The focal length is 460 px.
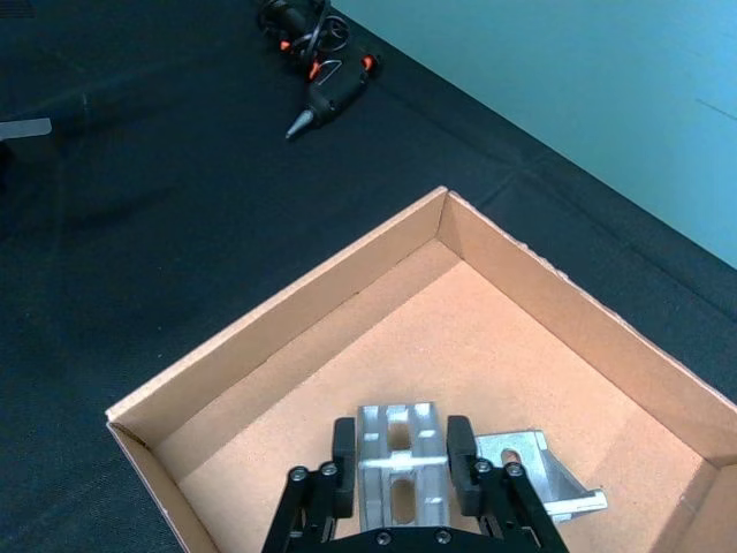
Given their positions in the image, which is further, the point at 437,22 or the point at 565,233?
the point at 437,22

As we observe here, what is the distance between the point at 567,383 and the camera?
237 millimetres

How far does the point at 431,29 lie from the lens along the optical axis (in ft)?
2.336

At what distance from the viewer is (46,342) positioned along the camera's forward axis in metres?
0.231

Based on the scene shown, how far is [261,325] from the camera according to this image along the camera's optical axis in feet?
0.688

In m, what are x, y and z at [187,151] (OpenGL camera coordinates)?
(-0.127, 0.088, -0.317)

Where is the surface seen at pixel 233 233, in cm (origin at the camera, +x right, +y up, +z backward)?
(-8.3, 2.7, -28.0)

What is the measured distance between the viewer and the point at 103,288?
25.1 centimetres

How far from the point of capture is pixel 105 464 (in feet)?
0.659

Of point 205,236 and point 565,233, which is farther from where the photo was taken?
point 565,233

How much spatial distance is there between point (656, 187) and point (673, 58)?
153 millimetres

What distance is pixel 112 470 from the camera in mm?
200

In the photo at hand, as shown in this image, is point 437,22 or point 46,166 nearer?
point 46,166

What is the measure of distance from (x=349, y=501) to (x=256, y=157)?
0.820 ft

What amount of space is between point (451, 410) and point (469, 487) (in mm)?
88

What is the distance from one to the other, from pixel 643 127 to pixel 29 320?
629mm

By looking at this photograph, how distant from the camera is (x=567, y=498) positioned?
0.181m

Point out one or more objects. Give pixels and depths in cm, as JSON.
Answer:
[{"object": "box", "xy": [288, 323], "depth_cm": 22.5}]
